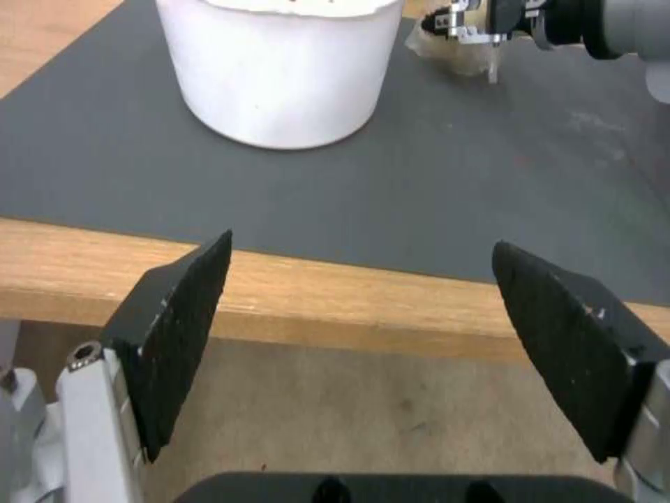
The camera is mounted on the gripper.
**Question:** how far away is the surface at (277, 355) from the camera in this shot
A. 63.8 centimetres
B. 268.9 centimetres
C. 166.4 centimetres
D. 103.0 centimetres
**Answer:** D

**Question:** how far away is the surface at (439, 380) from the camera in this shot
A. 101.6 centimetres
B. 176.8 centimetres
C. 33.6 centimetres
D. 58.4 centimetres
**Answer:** A

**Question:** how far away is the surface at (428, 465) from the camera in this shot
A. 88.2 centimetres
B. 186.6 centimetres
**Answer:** A

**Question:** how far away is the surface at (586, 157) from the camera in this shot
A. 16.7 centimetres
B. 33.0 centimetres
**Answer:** B

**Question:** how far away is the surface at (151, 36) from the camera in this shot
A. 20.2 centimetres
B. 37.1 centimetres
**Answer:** B

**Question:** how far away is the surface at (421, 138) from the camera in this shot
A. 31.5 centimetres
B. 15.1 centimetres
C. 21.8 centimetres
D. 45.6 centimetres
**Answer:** A

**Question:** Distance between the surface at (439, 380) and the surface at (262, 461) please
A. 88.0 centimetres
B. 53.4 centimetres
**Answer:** B

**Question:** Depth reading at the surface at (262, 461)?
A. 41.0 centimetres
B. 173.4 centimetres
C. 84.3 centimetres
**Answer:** C

